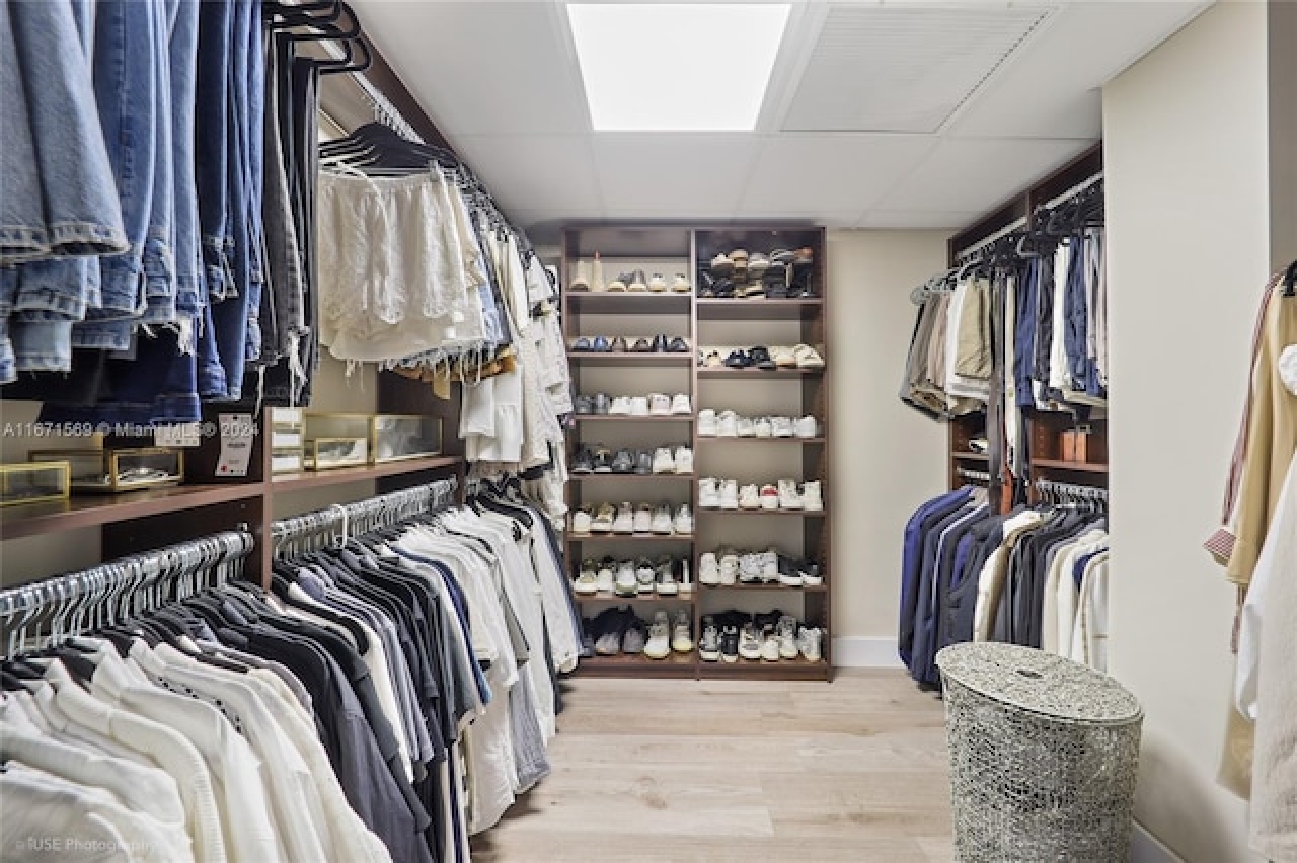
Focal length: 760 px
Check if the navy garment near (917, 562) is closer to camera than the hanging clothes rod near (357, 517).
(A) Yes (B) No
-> B
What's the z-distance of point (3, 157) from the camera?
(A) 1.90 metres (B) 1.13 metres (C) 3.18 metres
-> B
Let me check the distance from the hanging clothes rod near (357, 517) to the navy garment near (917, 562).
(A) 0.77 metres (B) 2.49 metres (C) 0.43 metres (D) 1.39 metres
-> B
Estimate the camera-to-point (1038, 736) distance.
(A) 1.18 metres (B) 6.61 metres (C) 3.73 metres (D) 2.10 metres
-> D
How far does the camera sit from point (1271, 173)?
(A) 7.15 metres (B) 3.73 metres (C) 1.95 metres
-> C
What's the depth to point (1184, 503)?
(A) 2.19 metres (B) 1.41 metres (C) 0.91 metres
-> A
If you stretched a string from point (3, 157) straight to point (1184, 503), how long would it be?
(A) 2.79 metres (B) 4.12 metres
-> A
